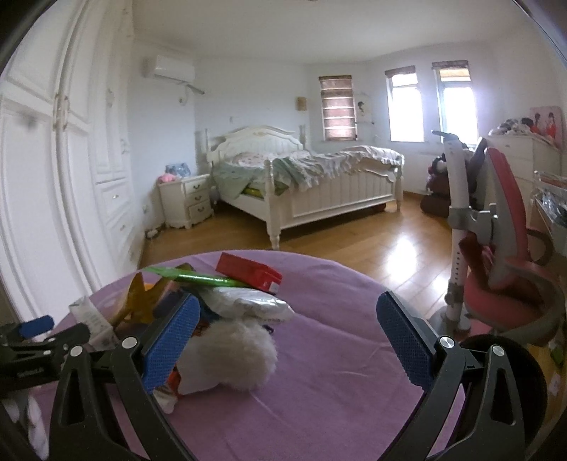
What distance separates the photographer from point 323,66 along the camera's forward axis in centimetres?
354.3

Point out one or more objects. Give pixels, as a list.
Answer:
- red box (250, 271)

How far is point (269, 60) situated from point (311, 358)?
466.9cm

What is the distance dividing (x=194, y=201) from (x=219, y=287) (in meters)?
2.697

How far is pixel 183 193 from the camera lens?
2445 mm

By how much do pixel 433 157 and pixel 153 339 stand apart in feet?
12.639

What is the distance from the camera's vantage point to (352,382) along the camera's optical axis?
159 mm

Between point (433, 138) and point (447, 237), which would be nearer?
point (447, 237)

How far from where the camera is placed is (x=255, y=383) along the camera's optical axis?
0.512ft

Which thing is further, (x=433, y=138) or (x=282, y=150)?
(x=282, y=150)

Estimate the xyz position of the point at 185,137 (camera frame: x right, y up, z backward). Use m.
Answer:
(-1.520, 1.525, -2.851)

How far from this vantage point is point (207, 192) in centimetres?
287.1

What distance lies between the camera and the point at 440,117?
7.923 feet

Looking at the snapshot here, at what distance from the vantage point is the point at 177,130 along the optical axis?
2.675m

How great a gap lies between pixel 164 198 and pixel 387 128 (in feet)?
12.791

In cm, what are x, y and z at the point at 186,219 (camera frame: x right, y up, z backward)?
(-122.6, 21.7, -254.3)

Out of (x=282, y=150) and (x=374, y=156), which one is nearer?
(x=374, y=156)

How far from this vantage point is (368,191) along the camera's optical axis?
89.30 inches
